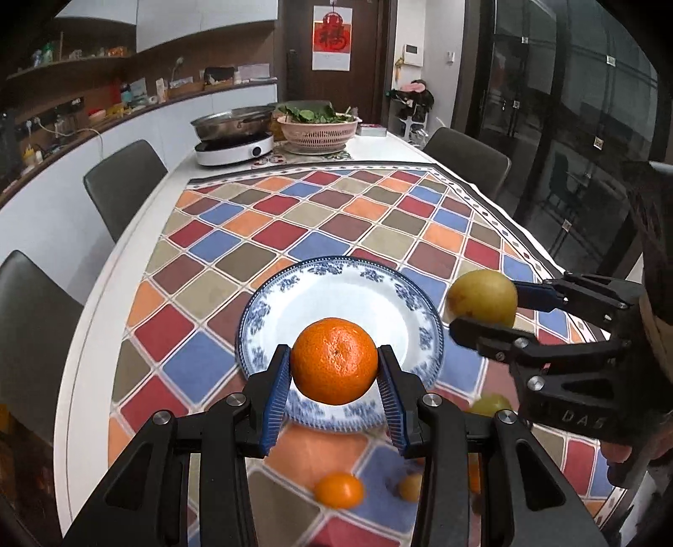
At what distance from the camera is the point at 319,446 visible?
7.55 inches

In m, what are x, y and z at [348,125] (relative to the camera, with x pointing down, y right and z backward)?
(-0.442, 0.042, -0.614)

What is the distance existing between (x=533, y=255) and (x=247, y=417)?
0.551m

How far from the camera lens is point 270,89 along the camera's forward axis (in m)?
1.364

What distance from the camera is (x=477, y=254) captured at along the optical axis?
38.8cm

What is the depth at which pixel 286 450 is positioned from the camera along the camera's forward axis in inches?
7.38

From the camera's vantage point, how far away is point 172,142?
1378mm

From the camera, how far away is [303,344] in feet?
0.353

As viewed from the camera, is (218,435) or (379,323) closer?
(218,435)

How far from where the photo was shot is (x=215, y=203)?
1.579ft

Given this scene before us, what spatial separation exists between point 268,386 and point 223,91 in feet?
6.371

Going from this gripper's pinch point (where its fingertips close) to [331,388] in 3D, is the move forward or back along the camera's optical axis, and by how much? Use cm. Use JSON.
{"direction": "back", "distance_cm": 3.3}

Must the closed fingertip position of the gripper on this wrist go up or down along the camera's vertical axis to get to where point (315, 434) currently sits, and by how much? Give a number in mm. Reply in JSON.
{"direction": "down", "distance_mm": 94}

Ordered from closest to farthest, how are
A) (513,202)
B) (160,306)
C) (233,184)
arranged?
(160,306) < (233,184) < (513,202)

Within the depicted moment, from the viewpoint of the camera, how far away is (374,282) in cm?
31.9

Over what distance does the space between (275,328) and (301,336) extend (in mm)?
167

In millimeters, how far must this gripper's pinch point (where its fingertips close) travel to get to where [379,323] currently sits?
160

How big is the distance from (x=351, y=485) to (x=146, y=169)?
1009mm

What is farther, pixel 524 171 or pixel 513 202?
pixel 513 202

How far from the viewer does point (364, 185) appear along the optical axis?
1.788 ft

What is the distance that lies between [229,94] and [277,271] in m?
1.725

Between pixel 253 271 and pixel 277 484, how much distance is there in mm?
261

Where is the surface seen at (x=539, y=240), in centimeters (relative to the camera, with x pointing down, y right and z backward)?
(-26.9, 119.4, -113.9)

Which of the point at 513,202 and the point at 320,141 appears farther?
the point at 513,202

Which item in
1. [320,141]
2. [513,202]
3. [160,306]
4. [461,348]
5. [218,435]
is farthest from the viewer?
[513,202]

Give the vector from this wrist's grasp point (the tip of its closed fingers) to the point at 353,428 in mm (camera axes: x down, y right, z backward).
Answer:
(83, 16, -62)

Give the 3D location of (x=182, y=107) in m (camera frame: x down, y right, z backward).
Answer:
(-1.233, -1.045, -1.238)
